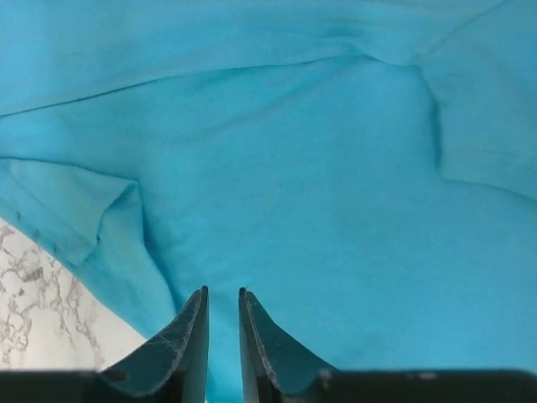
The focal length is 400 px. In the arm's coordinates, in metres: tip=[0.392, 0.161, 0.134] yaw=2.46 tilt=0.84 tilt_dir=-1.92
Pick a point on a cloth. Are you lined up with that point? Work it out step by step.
Cloth: pixel (341, 157)
Where the gripper would land if lowered straight down: (285, 262)
Gap right in the picture ≈ 0.035 m
Gap up in the picture ≈ 0.065 m
Picture right, in the arm's axes = (cos(yaw), sin(yaw)) = (cos(2.46), sin(2.46)) = (-0.777, 0.630)
Picture up, in the arm's axes = (-sin(yaw), cos(yaw)) = (-0.630, -0.777)
Move = gap right × picture right + gap up × picture up = 0.035 × (-0.777, 0.630) + 0.065 × (-0.630, -0.777) = (-0.068, -0.028) m
Target = tip + move = (0.392, 0.161) + (-0.068, -0.028) = (0.324, 0.133) m
Length of the move = √((-0.068)² + (-0.028)²) = 0.074 m
Lined up (within 0.02 m)? 0.074 ≥ 0.02, so no
